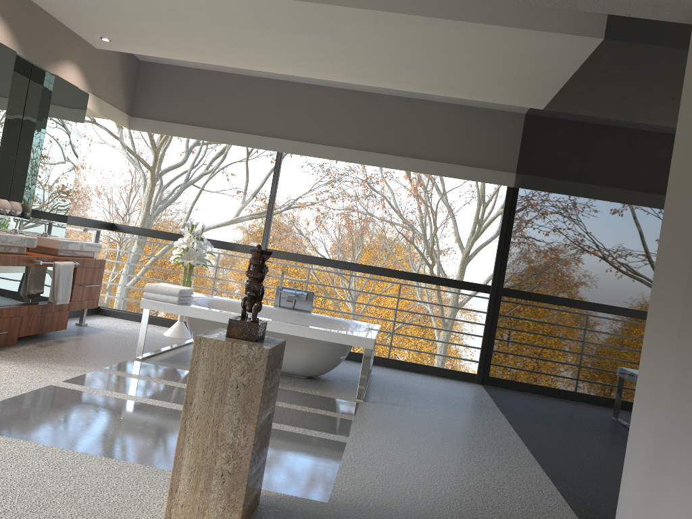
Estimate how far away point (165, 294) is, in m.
4.973
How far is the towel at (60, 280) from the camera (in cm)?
509.0
